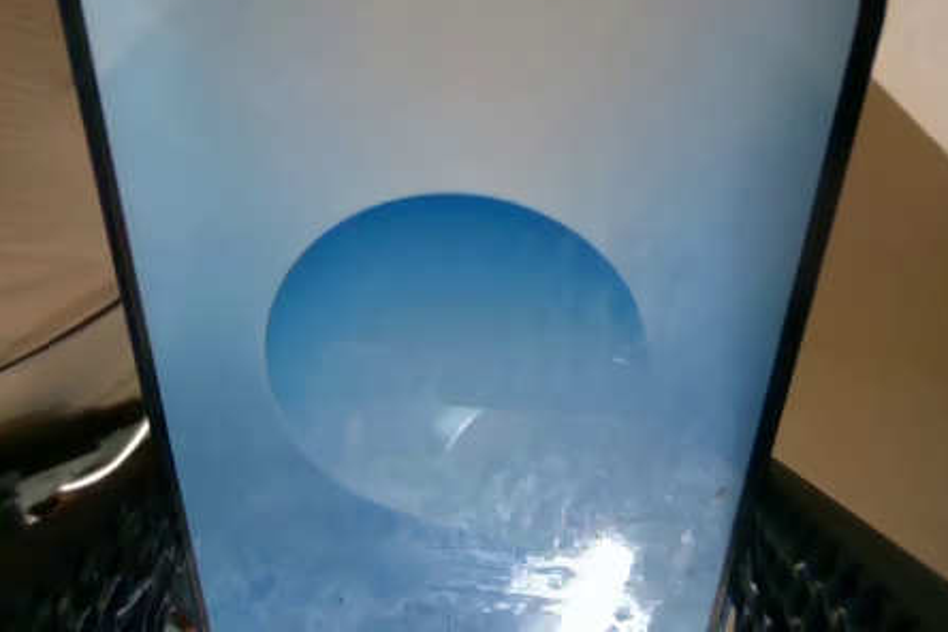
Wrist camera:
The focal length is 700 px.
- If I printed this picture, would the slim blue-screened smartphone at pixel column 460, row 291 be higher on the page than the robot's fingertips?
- Yes.
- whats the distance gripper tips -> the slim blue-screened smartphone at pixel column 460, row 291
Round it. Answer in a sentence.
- The gap from the gripper tips to the slim blue-screened smartphone at pixel column 460, row 291 is around 4 cm.
